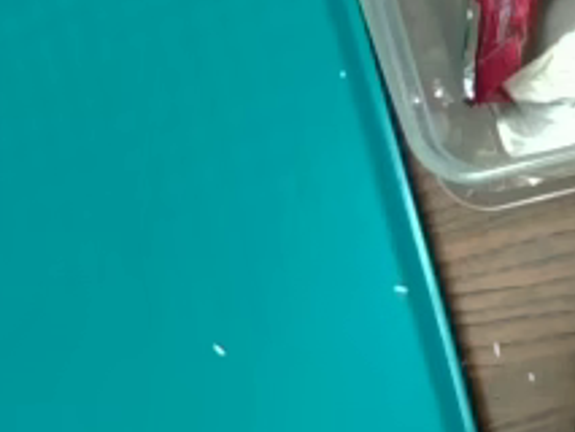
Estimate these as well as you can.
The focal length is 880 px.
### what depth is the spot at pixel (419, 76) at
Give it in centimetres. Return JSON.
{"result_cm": 26.9}

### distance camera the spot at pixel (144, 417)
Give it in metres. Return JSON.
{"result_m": 0.413}

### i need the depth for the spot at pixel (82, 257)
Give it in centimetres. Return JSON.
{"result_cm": 42.9}

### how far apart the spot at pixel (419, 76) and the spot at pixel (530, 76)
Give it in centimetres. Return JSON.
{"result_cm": 7.8}

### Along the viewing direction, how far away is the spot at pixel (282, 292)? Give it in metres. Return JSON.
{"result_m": 0.386}

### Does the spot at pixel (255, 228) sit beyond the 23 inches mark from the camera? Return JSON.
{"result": false}

